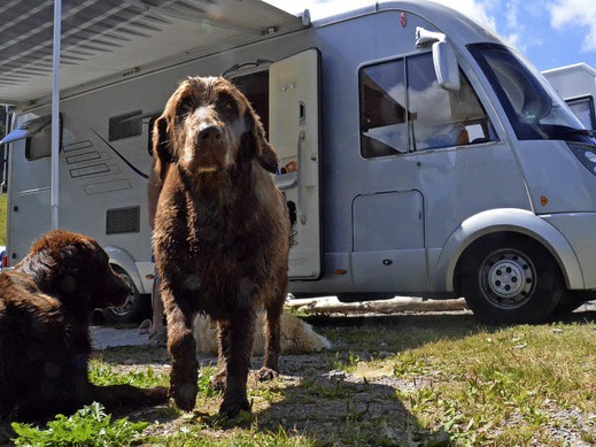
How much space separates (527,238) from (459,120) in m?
1.32

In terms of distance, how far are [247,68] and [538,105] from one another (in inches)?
131

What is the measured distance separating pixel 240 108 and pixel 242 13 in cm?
429

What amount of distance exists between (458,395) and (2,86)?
871cm

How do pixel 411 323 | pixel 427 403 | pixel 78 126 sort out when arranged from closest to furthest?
pixel 427 403 < pixel 411 323 < pixel 78 126

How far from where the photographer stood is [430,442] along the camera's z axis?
7.66 feet

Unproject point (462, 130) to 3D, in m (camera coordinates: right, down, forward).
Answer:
(1.61, -0.91, 6.39)

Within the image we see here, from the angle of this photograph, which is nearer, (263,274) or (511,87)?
(263,274)

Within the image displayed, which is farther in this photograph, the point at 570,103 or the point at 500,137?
the point at 570,103

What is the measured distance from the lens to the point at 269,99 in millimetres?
7402

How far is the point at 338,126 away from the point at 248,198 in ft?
13.4

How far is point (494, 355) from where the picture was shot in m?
4.04

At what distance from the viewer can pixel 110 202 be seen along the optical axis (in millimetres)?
9026

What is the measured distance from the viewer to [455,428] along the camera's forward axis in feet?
8.37

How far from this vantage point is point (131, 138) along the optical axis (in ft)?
29.0

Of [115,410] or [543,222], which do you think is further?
[543,222]

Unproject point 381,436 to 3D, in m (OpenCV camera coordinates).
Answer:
(0.31, 0.79, 2.43)

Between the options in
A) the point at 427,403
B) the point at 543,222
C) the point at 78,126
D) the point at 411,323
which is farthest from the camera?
the point at 78,126

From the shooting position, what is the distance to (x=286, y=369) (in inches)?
175

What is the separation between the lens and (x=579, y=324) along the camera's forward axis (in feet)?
18.8

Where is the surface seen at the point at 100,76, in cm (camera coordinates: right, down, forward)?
(-273, -203, 912)

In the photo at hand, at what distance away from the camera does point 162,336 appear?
247 inches

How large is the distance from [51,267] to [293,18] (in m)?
4.80
